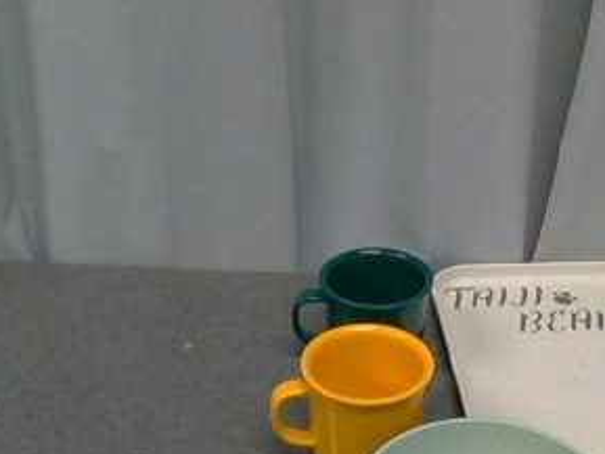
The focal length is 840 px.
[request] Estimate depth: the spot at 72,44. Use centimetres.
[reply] 64.7 cm
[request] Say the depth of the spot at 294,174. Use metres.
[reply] 0.679 m
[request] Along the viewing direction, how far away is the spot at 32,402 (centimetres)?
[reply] 56.7 cm
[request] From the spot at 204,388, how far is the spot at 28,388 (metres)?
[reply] 0.117 m
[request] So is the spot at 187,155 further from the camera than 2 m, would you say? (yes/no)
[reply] no
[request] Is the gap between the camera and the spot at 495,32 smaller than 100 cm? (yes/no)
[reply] yes
